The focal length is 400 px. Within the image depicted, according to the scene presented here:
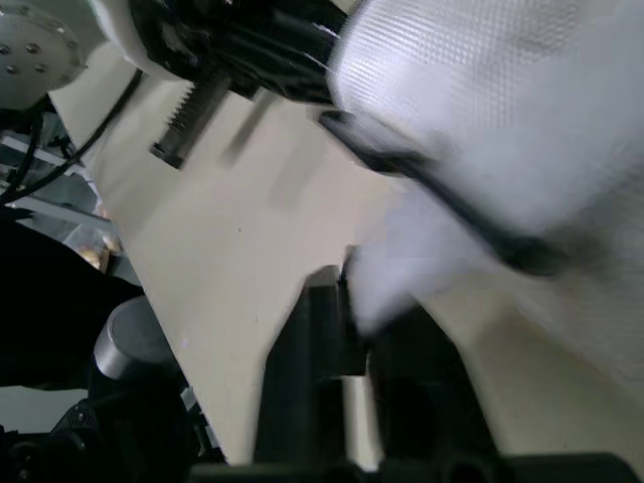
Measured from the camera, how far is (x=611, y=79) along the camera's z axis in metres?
0.064

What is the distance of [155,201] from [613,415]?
0.221 m

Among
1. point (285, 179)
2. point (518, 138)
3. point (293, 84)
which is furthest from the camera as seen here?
point (285, 179)

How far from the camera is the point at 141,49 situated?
0.494 ft

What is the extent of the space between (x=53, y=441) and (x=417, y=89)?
1.045ft

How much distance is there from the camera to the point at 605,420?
8.8cm

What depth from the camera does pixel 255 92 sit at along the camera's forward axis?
0.171 meters

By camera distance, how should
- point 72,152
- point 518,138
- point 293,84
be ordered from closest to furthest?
point 518,138 < point 293,84 < point 72,152

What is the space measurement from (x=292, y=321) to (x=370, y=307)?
0.015 metres

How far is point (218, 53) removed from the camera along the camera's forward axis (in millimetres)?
141

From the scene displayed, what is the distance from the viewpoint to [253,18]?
127 mm

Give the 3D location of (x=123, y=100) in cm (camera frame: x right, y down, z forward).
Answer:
(-14.5, -10.3, 27.8)

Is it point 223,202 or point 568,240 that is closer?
point 568,240

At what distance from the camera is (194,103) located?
159mm

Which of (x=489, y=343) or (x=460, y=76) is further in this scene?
(x=489, y=343)

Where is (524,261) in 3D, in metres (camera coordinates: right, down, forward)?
(0.035, 0.003, 0.068)

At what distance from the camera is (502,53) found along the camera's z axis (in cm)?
7.4

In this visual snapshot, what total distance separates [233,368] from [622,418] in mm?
125

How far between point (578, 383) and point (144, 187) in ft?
0.758

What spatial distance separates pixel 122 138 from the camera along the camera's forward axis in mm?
269

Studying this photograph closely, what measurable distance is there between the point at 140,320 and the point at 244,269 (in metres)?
0.256

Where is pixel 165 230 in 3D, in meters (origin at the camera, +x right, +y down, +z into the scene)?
(-0.086, -0.007, 0.210)

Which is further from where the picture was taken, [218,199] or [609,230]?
[218,199]
